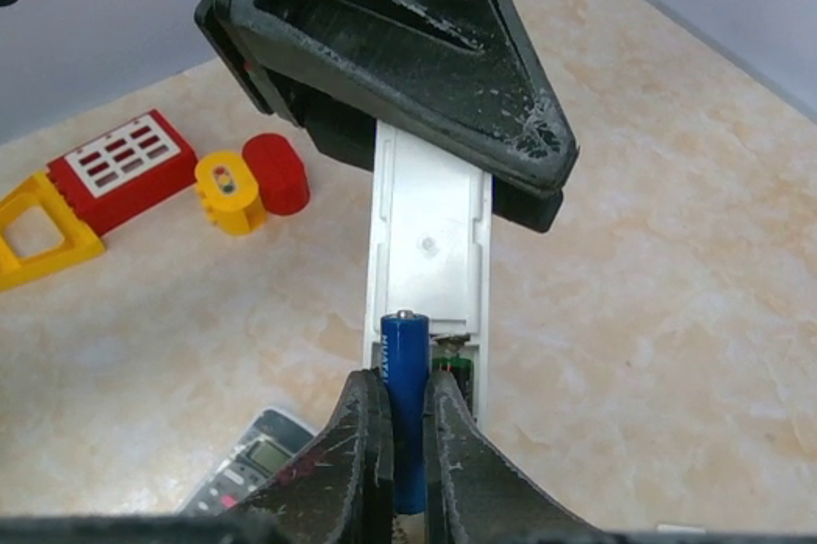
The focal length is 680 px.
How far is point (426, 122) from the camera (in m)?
0.15
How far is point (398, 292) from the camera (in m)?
0.15
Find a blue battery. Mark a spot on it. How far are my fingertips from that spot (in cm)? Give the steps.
Where the fingertips would meet: at (409, 387), depth ≈ 14.9 cm
Blue battery: at (406, 343), depth ≈ 13.9 cm
Forward = object depth − fingertip depth = 13.9 − 14.9 = -1.0 cm
Right of the fingertips ≈ 0.0 cm
Down from the fingertips ≈ -1.0 cm
Straight-line distance = √(forward² + right² + down²) = √((-1.0)² + 0.0² + (-1.0)²) = 1.4 cm
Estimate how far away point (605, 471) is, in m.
0.43
